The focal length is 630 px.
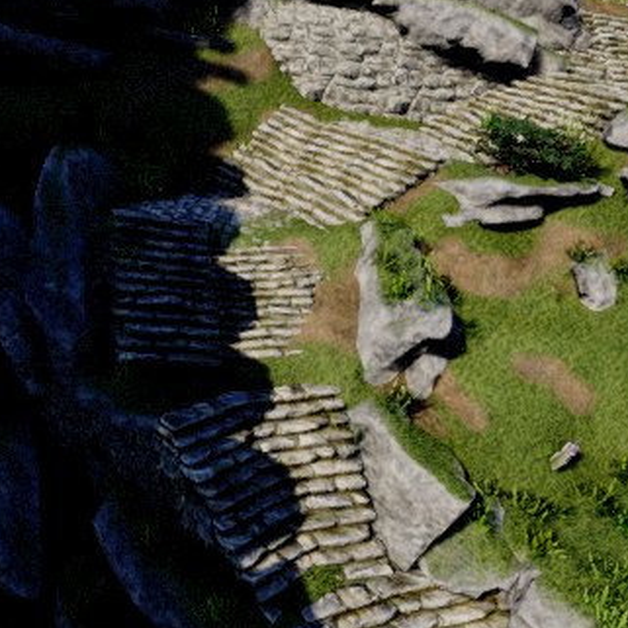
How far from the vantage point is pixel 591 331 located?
14524 millimetres

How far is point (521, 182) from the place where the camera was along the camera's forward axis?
49.3 feet

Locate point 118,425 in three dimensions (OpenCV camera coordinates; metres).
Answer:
(-3.68, 2.11, 11.21)

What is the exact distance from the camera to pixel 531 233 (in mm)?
15544

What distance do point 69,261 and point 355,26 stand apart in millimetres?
11694

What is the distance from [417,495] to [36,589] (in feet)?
25.7

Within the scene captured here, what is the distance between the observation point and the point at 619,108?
16.5 m

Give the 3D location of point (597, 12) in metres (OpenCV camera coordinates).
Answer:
(10.04, -10.65, 25.22)

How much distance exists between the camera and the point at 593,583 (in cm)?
1070

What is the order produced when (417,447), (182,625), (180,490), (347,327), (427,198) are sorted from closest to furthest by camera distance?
(182,625) < (180,490) < (417,447) < (347,327) < (427,198)

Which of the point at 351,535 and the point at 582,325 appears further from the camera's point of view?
the point at 582,325

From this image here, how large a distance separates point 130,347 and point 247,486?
3.83 meters

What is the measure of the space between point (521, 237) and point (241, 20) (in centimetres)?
1088

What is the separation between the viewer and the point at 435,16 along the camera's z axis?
19.4 m

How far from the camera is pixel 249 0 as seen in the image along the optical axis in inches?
772

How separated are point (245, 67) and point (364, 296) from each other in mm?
9312

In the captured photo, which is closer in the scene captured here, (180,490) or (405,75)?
(180,490)

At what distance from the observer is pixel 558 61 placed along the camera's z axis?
20.7 meters

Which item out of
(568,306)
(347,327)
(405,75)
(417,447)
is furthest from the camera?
(405,75)

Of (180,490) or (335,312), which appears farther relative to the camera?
(335,312)

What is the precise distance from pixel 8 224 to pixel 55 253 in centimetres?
112

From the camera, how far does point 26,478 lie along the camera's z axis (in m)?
12.2

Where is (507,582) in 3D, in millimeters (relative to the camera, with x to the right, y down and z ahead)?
(3383, 4781, 11003)
